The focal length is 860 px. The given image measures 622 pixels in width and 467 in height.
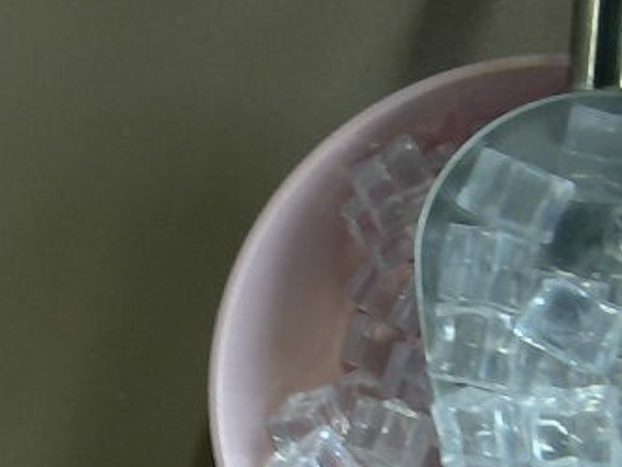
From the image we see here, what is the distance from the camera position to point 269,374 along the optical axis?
11.81 inches

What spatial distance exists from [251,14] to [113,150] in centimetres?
8.0

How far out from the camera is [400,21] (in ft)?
1.192

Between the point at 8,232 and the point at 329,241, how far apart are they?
144mm

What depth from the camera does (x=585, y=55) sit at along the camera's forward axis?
244 millimetres

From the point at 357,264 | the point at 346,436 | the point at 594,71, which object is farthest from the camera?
the point at 357,264

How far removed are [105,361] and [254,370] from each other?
0.317 feet

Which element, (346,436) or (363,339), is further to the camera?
(363,339)

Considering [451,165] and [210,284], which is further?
[210,284]

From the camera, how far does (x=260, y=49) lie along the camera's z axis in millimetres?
364

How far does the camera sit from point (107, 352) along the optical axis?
1.164ft

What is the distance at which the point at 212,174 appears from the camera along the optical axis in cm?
36.0

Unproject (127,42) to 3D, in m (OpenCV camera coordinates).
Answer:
(-0.077, -0.080, 0.366)

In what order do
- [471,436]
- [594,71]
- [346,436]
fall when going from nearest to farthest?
[594,71] → [471,436] → [346,436]

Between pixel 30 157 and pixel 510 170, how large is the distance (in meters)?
0.203

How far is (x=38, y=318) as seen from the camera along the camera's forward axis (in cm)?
35.7

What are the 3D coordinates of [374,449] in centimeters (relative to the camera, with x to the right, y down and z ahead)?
(2.2, 7.4, 29.2)

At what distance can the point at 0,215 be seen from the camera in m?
0.361

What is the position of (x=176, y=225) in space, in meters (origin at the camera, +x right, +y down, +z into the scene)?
(-0.056, -0.003, 0.359)

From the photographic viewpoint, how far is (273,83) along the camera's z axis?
0.363 metres

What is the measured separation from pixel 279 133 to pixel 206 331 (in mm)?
87

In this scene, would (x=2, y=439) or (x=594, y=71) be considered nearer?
(x=594, y=71)

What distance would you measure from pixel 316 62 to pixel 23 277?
0.498ft
